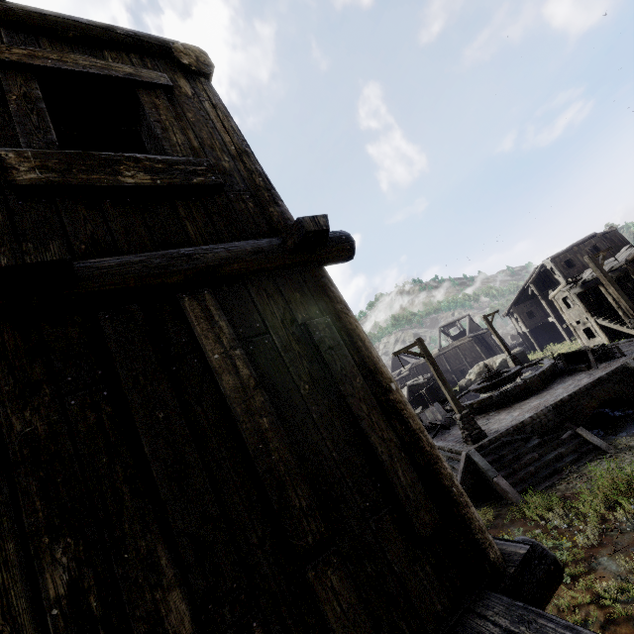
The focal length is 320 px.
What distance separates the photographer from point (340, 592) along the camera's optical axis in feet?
5.60

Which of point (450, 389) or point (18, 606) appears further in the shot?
point (450, 389)

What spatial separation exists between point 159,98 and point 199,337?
240cm

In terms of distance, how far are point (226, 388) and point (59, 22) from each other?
3.65m

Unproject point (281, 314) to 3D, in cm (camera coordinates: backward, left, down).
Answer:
(-235, 26, -2)

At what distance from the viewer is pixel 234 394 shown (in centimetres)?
189

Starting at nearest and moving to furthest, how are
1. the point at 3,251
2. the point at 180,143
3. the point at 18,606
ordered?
the point at 18,606 < the point at 3,251 < the point at 180,143

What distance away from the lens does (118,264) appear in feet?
6.35

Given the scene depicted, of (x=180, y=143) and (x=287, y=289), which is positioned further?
(x=180, y=143)

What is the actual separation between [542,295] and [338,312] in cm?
4085

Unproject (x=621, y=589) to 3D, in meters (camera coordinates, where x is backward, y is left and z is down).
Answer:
(-6.05, -5.81, 5.21)

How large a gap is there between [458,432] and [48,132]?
17.6 m

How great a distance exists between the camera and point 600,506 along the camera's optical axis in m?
8.09

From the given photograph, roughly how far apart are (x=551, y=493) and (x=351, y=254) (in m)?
11.8

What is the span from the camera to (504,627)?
5.55 feet

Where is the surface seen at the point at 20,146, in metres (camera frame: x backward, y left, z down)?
(-2.18, 2.04, -1.17)

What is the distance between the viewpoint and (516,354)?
33.2 meters

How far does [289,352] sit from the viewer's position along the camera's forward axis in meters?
2.24

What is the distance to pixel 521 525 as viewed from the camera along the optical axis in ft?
30.3

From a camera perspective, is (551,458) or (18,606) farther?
(551,458)

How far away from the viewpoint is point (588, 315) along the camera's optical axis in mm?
24281

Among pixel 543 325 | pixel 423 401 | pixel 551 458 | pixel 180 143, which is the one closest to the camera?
pixel 180 143

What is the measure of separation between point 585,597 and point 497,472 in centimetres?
529
